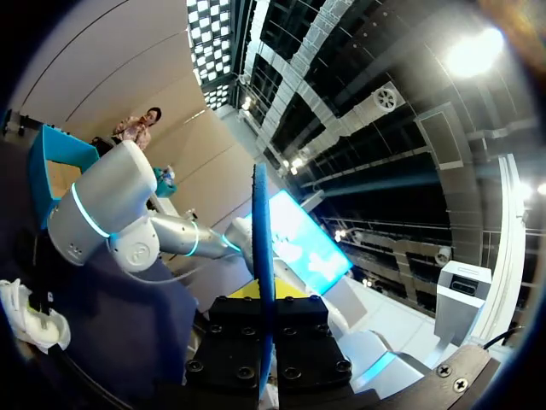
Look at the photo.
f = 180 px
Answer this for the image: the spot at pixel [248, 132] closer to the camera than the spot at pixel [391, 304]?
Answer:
No.
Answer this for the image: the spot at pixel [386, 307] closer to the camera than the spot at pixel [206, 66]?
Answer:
Yes.
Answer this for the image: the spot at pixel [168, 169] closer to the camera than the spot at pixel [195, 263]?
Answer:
Yes.
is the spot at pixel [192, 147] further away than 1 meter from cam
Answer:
Yes.
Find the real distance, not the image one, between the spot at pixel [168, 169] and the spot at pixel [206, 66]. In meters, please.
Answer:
5.9 meters.
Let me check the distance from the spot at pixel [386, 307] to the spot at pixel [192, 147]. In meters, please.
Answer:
3.7 meters.
